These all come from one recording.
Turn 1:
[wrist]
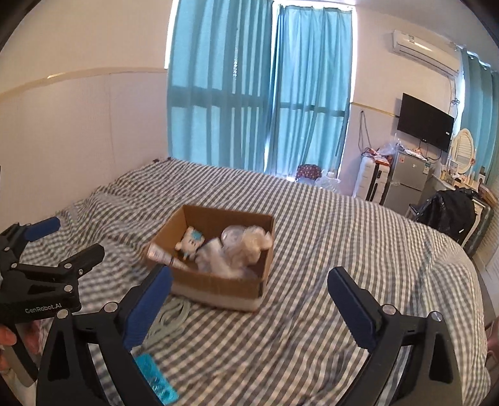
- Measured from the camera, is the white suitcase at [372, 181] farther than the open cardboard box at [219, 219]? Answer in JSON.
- {"result": true}
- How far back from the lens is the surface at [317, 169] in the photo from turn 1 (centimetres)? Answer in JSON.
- {"result_cm": 227.7}
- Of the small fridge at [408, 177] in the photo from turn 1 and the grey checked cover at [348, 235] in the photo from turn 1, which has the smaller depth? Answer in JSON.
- {"result": "grey checked cover"}
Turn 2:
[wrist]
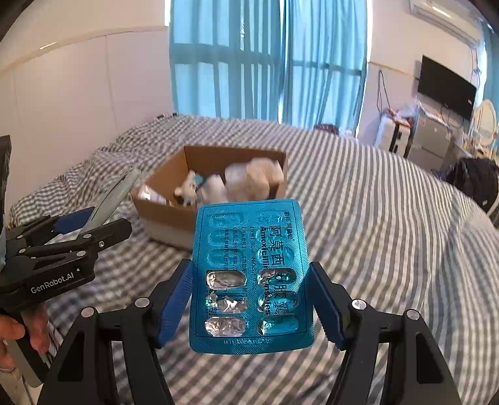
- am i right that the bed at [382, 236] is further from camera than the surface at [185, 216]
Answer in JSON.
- {"result": true}
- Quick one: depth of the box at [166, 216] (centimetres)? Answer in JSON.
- {"result_cm": 26.5}
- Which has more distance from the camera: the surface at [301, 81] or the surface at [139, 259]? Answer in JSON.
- {"result": "surface at [301, 81]"}
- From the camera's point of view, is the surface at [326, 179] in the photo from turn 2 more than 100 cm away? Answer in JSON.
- {"result": false}
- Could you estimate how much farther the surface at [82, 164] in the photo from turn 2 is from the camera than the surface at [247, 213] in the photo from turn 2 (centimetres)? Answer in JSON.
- {"result_cm": 41.5}
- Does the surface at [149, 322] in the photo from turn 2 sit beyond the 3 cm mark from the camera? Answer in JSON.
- {"result": true}
